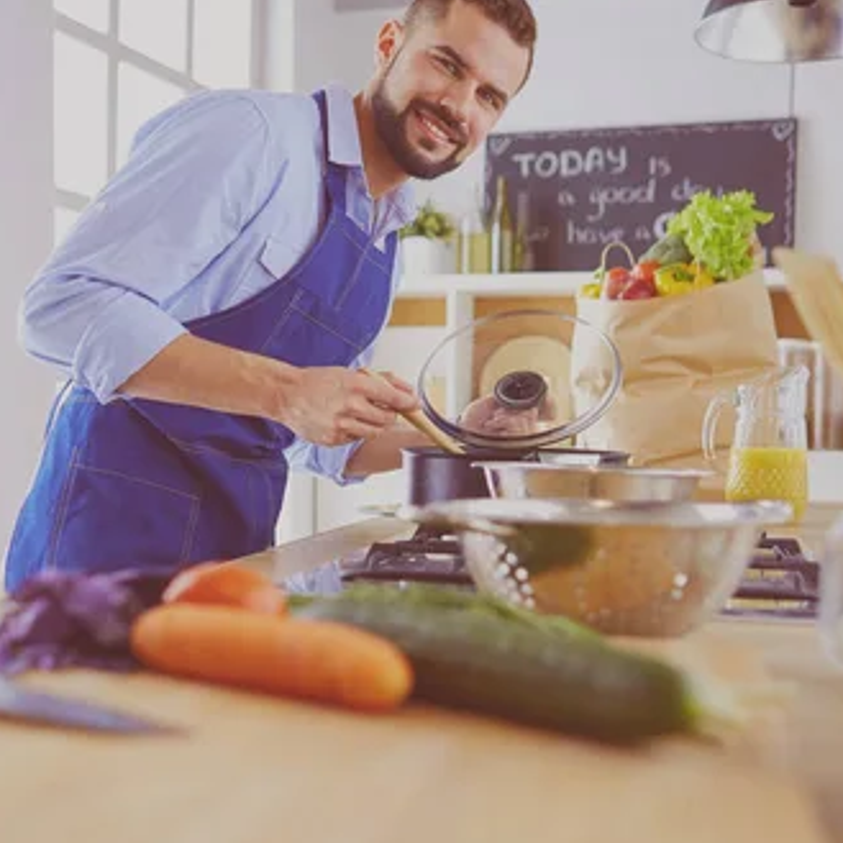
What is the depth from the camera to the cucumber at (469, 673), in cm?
55.5
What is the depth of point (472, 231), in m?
3.88
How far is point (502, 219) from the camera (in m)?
3.85
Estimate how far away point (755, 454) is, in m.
1.45
